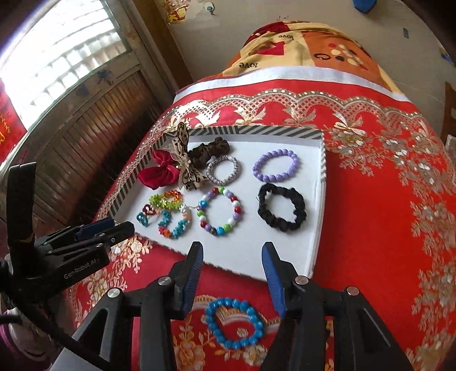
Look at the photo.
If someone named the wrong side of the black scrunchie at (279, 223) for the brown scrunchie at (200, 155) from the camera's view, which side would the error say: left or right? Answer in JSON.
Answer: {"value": "right"}
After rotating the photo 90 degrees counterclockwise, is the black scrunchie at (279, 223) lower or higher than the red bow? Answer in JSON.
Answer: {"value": "higher"}
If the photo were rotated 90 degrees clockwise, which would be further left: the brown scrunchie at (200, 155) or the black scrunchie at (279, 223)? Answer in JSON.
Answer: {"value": "the black scrunchie"}
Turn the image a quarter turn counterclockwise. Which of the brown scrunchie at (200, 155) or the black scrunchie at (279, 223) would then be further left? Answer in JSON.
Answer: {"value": "the brown scrunchie"}
